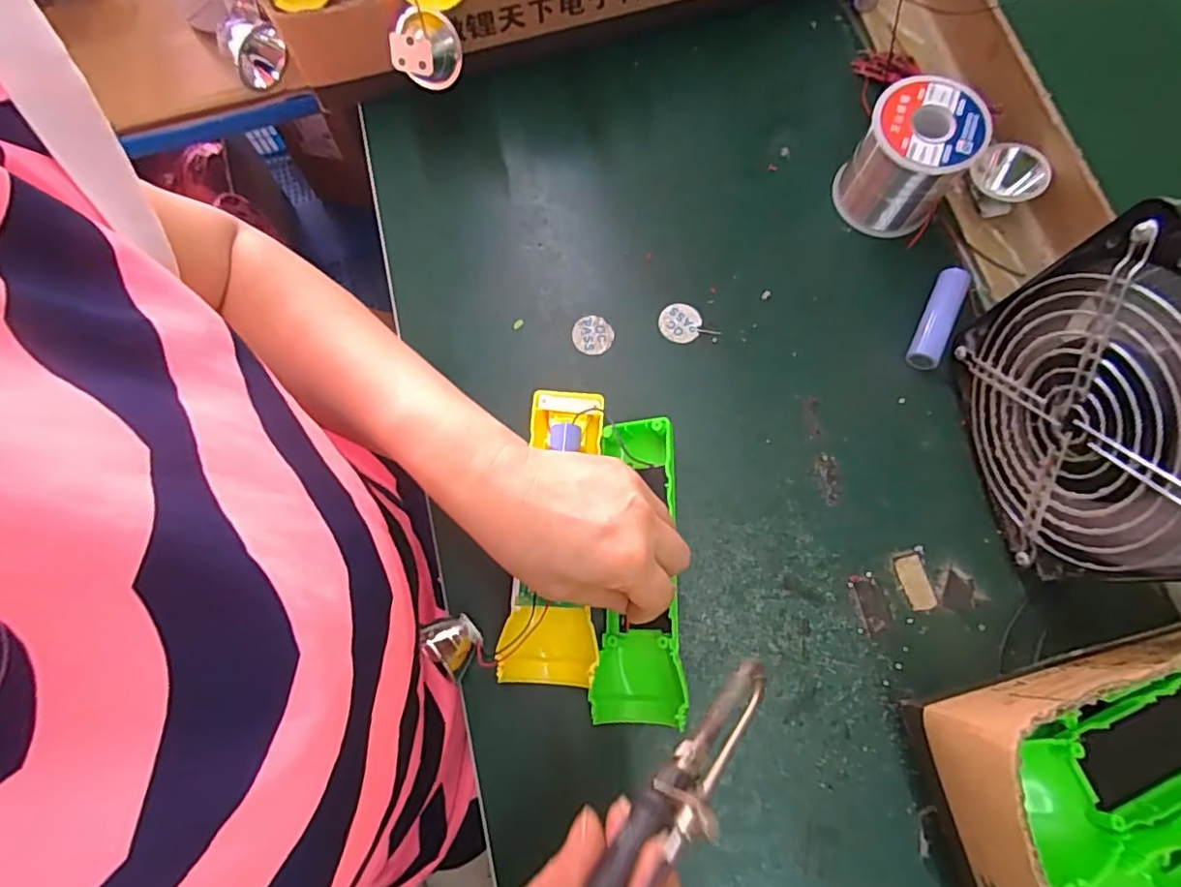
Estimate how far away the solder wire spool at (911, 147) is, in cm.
37.3
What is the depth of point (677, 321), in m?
0.38
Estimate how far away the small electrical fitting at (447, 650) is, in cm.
31.1
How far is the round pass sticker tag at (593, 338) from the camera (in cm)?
38.1
